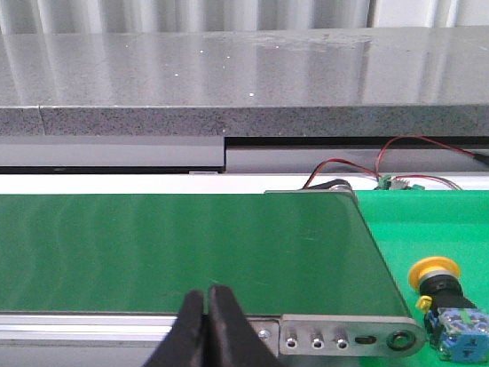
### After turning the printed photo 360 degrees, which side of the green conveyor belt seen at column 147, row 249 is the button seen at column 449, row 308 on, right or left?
right

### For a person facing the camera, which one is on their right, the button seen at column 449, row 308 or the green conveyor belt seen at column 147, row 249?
the green conveyor belt

